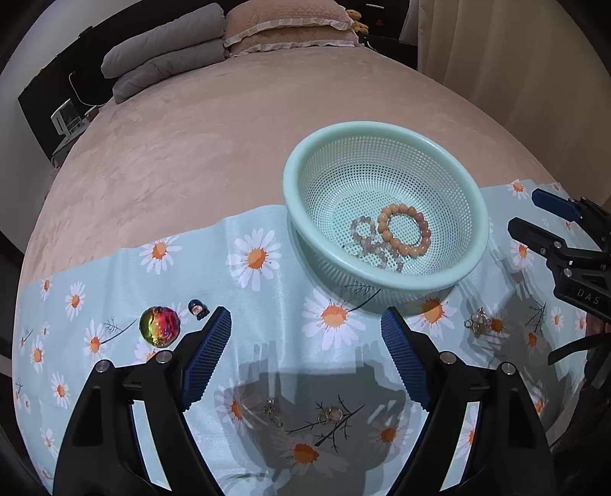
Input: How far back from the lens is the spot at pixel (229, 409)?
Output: 6.5 inches
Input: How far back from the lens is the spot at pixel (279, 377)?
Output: 7.0 inches
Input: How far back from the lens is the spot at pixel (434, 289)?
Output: 6.0 inches
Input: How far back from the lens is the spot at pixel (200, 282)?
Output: 8.9 inches
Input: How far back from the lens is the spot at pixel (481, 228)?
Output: 6.9 inches
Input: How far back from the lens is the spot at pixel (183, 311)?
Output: 8.4 inches
